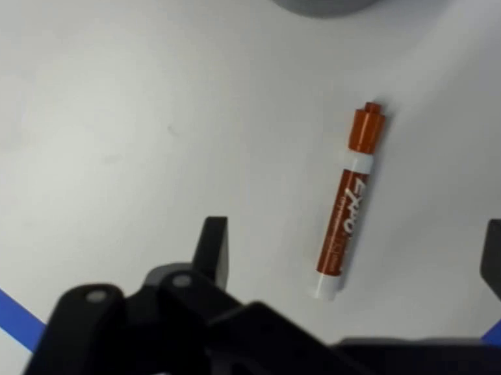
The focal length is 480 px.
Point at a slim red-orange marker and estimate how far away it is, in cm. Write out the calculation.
Location: (351, 198)
Edges: (325, 297), (374, 102)
Apparent span = sqrt((374 - 325)^2 + (297 - 102)^2) = 201 px
Real span: about 12.1 cm
Depth = focal length * real span / apparent span = 480 * 12.1 / 201 = 28.9 cm
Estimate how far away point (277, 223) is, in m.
0.294
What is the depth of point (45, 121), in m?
0.293
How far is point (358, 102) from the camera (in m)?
0.275
